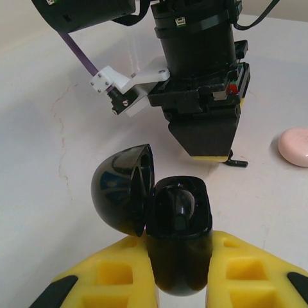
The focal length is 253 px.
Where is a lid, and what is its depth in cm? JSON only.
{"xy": [123, 189], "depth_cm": 7.6}
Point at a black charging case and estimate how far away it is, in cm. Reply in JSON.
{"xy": [179, 244], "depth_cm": 7.1}
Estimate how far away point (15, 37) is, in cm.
54.3
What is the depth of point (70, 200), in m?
0.24
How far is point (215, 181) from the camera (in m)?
0.25
